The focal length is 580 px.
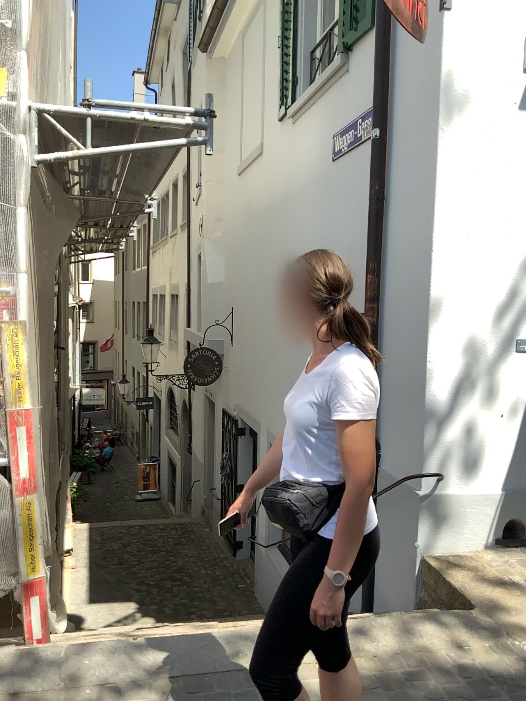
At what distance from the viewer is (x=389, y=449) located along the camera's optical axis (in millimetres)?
3836

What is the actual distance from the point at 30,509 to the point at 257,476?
2.03m

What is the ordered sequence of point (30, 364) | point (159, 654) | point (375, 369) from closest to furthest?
point (375, 369), point (159, 654), point (30, 364)

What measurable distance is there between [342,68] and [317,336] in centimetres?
350

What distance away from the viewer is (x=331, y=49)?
14.8ft

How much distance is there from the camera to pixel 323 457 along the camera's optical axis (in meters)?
1.52

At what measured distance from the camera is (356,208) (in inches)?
170

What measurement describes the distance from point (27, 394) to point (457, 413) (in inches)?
98.2

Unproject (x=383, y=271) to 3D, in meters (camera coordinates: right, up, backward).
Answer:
(0.78, 0.51, -3.83)

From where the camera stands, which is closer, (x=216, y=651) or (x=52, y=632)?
(x=216, y=651)

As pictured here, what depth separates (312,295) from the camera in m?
1.56

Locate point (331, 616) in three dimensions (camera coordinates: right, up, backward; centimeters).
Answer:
(17, -67, -147)

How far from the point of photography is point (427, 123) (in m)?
3.37

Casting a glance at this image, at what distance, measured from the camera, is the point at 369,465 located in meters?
1.43

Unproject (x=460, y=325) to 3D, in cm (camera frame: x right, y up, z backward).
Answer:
(114, 13, -339)

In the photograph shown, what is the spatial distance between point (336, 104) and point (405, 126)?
3.52 feet

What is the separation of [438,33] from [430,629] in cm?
311

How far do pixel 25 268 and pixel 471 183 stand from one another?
2592 millimetres

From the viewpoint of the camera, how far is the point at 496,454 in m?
3.48

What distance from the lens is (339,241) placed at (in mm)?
4438

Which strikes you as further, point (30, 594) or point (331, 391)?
point (30, 594)

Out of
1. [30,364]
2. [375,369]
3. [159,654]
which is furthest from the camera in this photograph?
[30,364]
